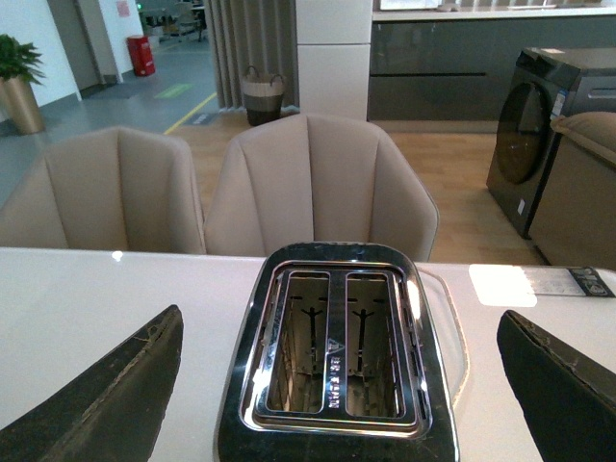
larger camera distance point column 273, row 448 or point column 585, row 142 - Point column 585, row 142
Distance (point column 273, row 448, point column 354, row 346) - 8.0 in
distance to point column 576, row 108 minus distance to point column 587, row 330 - 46.4 in
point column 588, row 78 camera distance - 65.2 in
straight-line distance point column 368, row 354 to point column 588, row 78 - 74.1 in
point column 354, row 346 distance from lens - 16.3 in
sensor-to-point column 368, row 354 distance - 16.5 in
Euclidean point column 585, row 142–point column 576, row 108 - 11.9 in
